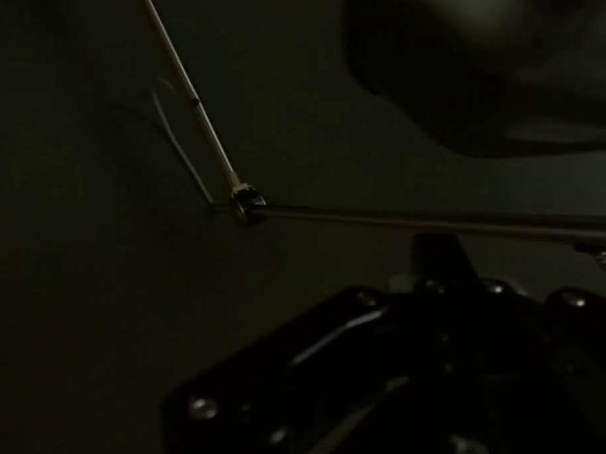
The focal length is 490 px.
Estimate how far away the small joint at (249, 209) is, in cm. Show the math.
Actual span ≈ 5.8 cm
Endpoints: (241, 184), (254, 224)
Apparent span = √((254 − 241)² + (224 − 184)²) = 42 px
Depth = focal length × actual span / apparent span = 490 × 5.8 / 42 = 67.7 cm
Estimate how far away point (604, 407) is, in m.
0.08
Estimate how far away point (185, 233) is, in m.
0.82
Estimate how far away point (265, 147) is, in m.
0.86
